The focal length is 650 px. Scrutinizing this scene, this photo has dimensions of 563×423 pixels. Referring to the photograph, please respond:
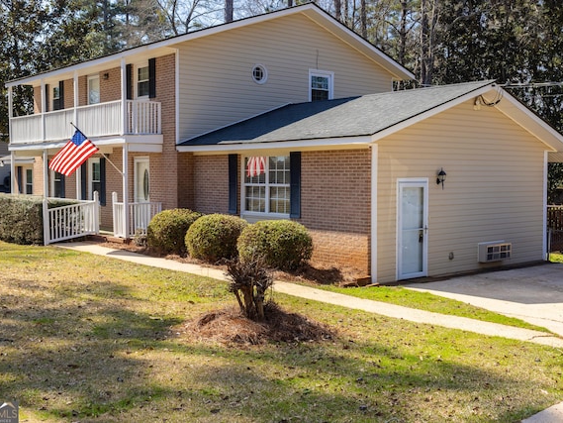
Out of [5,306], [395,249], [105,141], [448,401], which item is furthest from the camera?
[105,141]

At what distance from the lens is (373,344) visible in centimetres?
829

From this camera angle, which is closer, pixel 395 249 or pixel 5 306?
pixel 5 306

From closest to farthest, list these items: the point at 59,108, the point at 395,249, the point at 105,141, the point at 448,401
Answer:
1. the point at 448,401
2. the point at 395,249
3. the point at 105,141
4. the point at 59,108

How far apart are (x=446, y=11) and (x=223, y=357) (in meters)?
27.5

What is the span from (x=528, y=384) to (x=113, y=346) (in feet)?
15.6

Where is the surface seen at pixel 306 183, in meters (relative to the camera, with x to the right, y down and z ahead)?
(0.56, -0.63, 14.64)

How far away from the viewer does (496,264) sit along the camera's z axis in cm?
1601

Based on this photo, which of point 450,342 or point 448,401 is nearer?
point 448,401

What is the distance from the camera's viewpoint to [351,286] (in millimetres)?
12858

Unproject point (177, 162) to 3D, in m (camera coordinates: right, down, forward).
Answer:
(-2.90, -1.35, 18.04)

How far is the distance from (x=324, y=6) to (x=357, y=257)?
26116 millimetres

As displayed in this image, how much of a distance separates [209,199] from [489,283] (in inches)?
305

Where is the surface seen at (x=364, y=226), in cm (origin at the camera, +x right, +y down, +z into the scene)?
(170, 30, 1328)

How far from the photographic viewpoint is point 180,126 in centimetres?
1812

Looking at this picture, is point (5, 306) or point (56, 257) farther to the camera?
point (56, 257)

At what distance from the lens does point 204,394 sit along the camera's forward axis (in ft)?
20.5

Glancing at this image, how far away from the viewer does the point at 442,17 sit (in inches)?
1232

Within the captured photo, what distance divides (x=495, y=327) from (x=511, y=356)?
168 cm

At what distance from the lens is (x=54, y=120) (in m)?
21.5

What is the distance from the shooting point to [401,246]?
13.8m

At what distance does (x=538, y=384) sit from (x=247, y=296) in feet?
11.8

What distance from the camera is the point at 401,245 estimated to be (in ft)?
45.3
